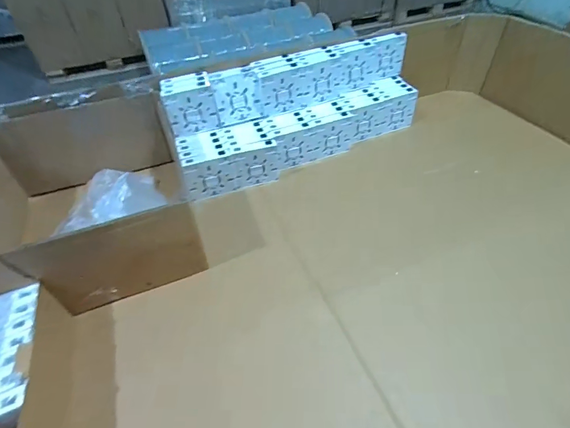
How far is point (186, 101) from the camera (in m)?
0.626
